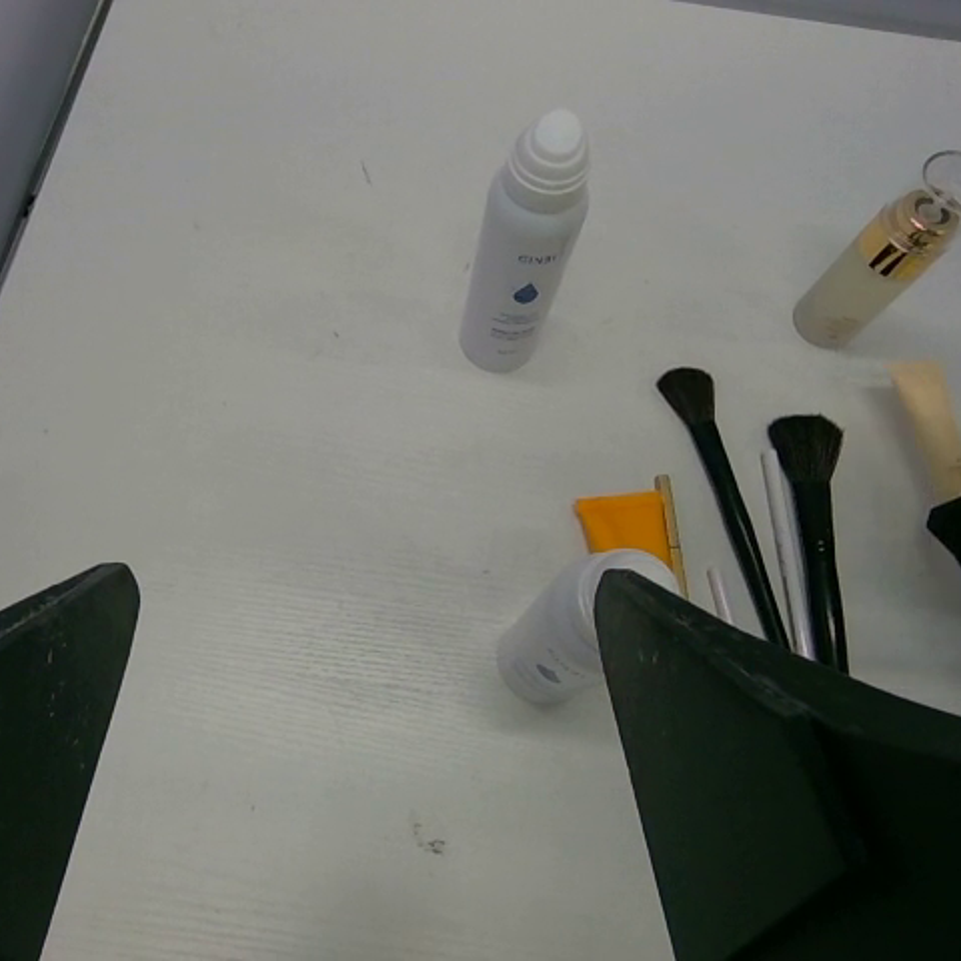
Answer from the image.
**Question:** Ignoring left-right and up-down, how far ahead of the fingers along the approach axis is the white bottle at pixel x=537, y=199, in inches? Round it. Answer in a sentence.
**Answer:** Only counting the approach direction, the white bottle at pixel x=537, y=199 is forward of the fingertip plane by 8 inches.

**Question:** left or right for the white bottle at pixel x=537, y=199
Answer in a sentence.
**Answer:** The white bottle at pixel x=537, y=199 is positioned to the gripper's right.

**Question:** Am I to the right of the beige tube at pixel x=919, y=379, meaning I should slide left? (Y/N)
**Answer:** N

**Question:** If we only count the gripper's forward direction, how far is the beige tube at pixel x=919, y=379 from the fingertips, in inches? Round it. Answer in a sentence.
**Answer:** Along where the gripper points, the separation between its tips and the beige tube at pixel x=919, y=379 is 10 inches.

